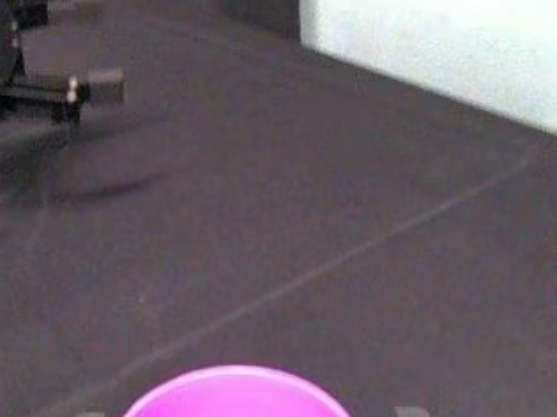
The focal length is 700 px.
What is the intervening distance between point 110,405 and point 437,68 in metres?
0.735

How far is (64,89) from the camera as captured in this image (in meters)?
0.350

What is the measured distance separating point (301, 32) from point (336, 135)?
62.9 cm

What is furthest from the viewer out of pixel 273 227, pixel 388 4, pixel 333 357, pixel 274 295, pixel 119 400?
pixel 388 4

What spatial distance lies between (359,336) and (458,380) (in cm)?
4.6

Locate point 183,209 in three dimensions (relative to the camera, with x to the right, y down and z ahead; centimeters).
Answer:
(-5.8, 0.1, 41.7)

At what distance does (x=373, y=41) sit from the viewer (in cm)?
99.3

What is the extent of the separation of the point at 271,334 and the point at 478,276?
10.9 cm

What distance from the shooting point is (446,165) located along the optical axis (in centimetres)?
45.0

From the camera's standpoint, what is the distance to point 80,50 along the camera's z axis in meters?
0.687

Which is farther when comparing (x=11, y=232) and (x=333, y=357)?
(x=11, y=232)

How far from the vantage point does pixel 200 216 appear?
40.9 cm

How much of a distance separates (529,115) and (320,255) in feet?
1.764

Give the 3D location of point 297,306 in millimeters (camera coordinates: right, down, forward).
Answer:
(9, 47, 336)

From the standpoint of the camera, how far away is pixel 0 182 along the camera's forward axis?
454 millimetres

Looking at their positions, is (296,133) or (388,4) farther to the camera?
(388,4)

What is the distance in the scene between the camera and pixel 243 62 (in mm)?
631

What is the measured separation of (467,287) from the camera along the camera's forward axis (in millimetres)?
347

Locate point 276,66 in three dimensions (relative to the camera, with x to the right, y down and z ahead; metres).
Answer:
(-0.003, -0.126, 0.621)

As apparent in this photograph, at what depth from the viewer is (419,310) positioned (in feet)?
1.089

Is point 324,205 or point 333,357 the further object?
point 324,205

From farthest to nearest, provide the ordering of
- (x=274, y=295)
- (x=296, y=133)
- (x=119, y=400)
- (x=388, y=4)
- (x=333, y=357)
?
(x=388, y=4) > (x=296, y=133) > (x=274, y=295) > (x=333, y=357) > (x=119, y=400)

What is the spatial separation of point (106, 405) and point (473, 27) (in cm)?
70.1
